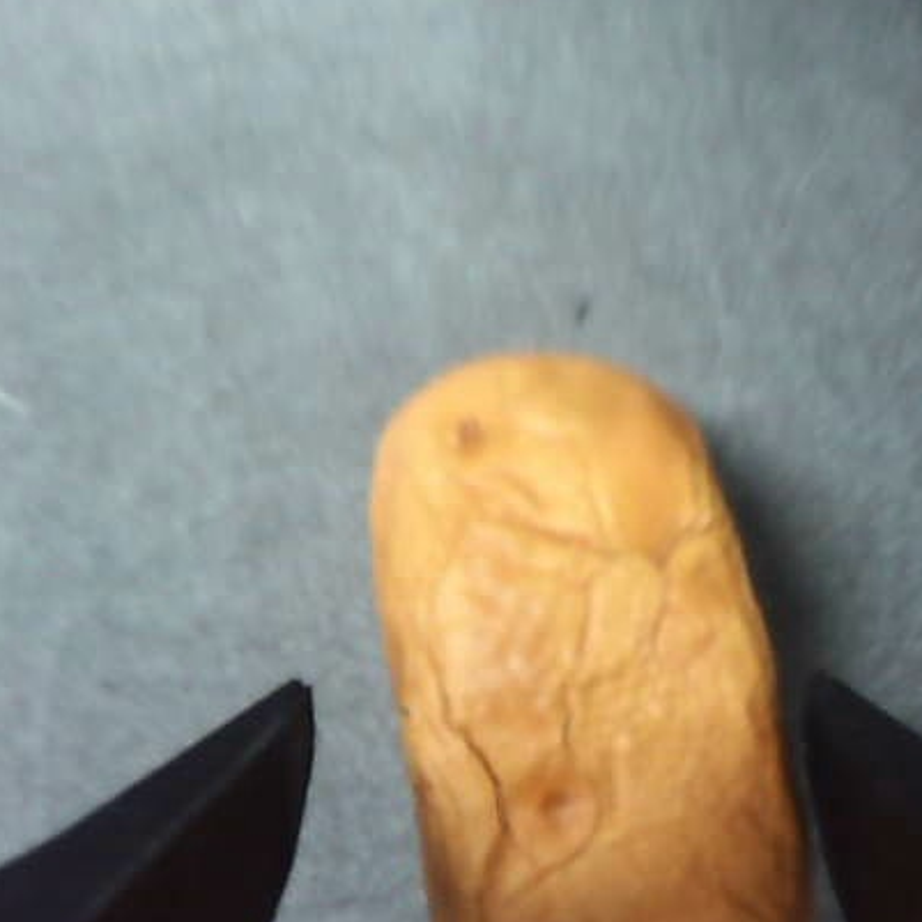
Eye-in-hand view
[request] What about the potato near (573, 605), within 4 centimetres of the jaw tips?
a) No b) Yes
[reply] b)
